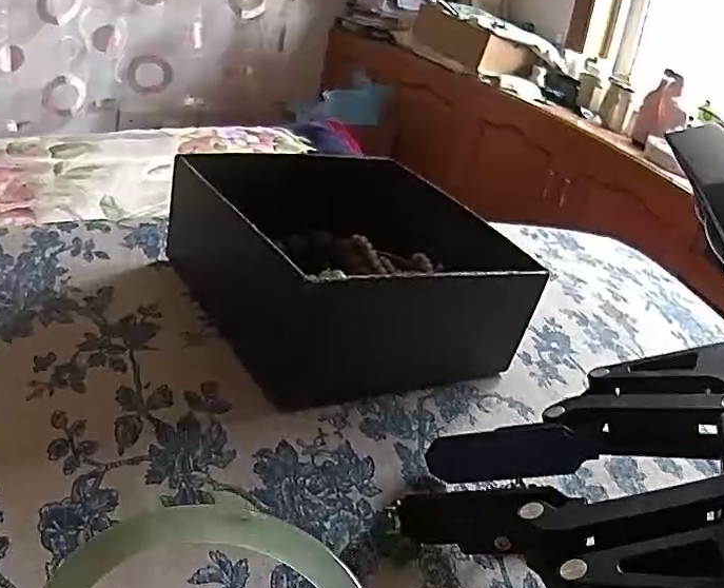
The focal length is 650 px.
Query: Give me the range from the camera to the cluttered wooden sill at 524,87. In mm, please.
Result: 1779 millimeters
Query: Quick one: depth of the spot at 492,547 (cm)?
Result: 17.6 centimeters
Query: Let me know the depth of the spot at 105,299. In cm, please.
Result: 27.5 centimeters
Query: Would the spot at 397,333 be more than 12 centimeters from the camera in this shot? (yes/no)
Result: yes
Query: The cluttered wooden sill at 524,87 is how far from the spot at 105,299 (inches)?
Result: 68.0 inches
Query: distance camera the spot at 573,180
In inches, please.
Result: 62.2 inches
